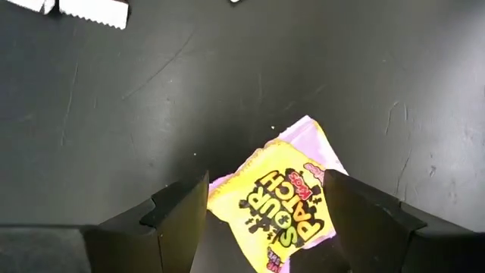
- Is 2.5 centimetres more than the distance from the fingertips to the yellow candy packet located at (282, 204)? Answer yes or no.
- Yes
